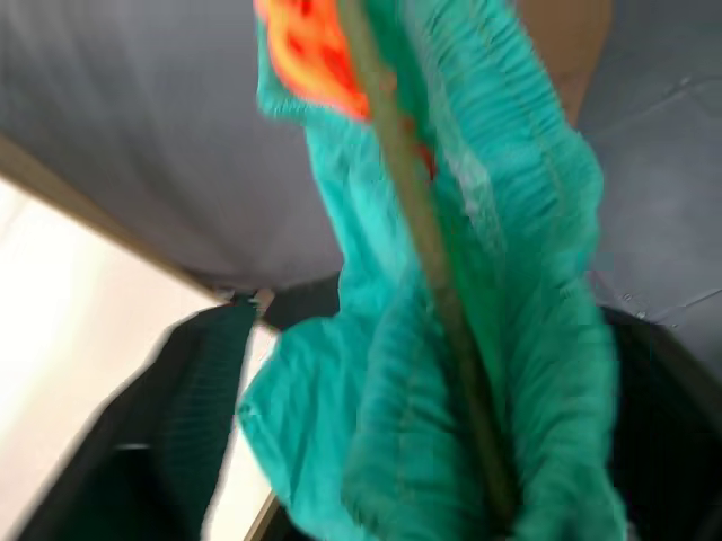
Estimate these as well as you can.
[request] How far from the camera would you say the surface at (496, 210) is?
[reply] 0.091m
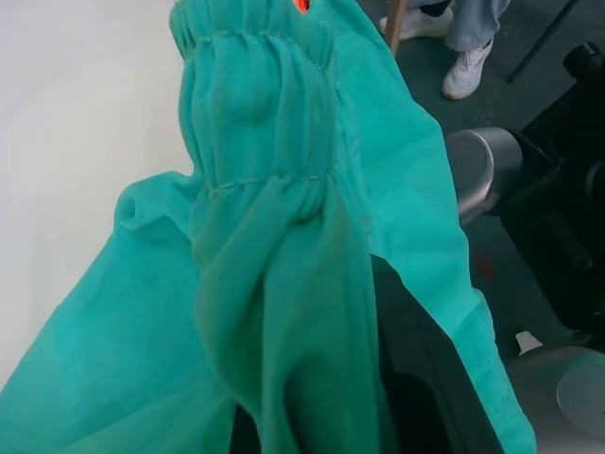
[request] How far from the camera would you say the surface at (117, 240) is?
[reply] 0.137m
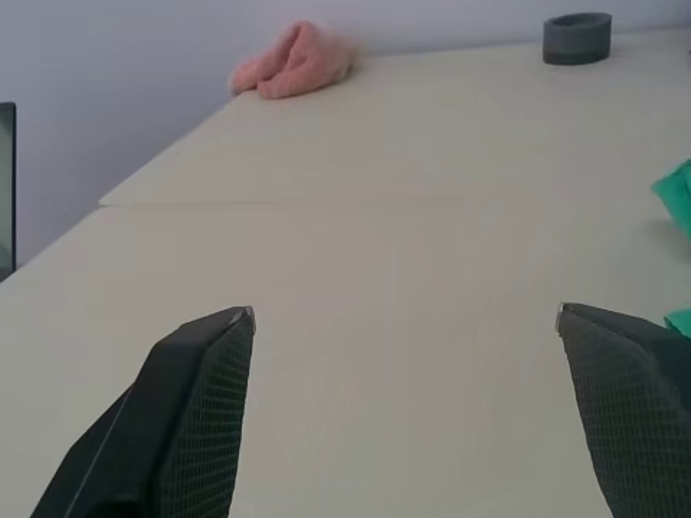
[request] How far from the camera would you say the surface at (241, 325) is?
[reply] 0.095m
